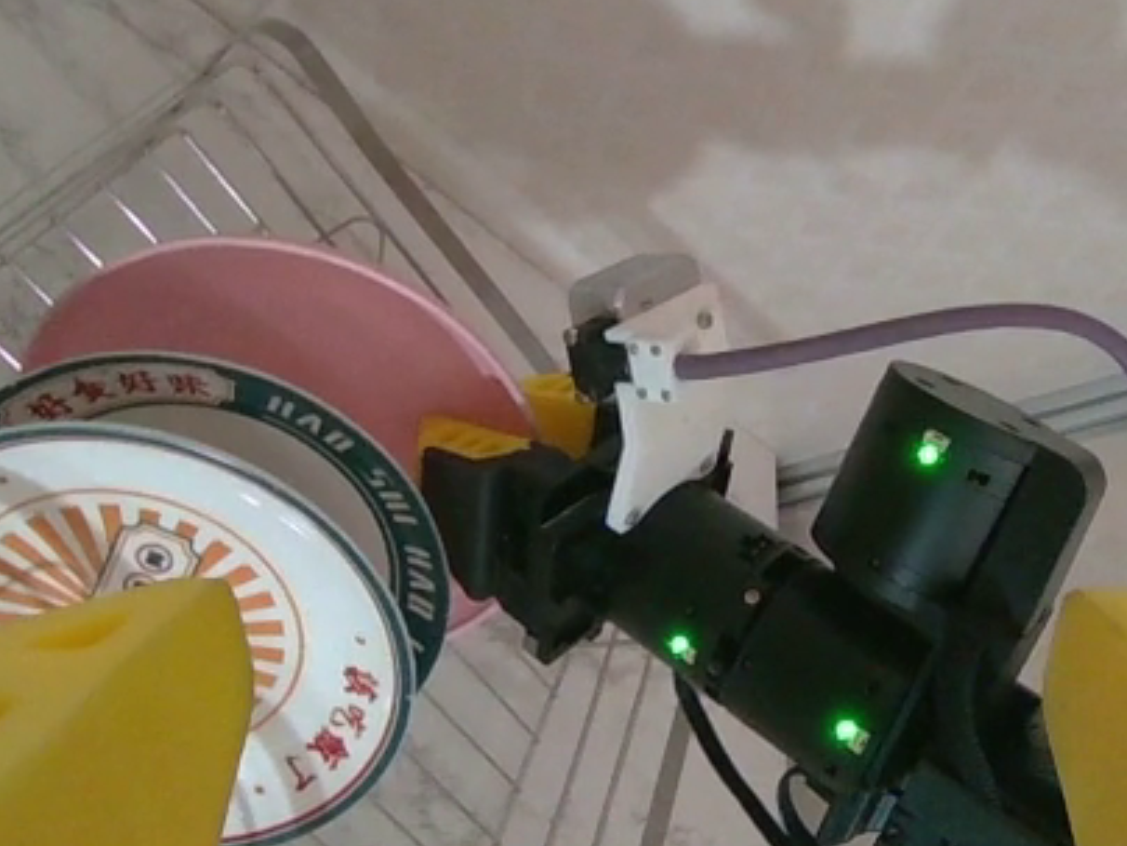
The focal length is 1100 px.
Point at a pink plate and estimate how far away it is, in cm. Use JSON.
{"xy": [316, 319], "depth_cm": 37.6}
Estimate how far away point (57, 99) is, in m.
0.504
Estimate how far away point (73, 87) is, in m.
0.513
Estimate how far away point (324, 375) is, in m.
0.384
